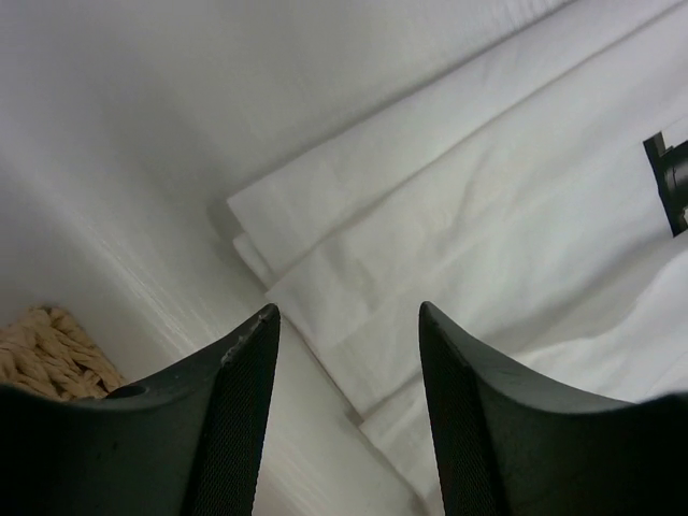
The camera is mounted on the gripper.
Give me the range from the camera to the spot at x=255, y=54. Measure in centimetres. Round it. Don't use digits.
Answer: sixteen centimetres
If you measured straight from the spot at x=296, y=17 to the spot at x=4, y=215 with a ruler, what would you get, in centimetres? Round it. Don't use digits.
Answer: thirteen centimetres
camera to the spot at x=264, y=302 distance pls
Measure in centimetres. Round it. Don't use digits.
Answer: twenty centimetres
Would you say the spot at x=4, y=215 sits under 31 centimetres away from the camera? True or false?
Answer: true
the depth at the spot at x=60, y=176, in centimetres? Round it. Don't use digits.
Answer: sixteen centimetres
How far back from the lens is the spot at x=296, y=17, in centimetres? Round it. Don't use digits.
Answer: sixteen centimetres
